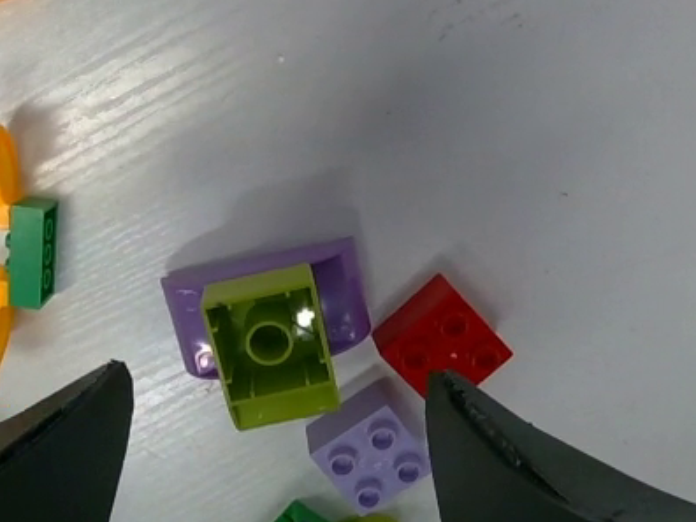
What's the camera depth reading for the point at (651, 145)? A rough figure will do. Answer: 23 centimetres
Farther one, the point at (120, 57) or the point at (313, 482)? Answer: the point at (313, 482)
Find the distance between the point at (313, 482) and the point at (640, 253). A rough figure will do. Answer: 14 centimetres
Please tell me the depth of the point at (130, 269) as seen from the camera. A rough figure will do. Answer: 22 centimetres
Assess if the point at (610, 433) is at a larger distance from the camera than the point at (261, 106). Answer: yep
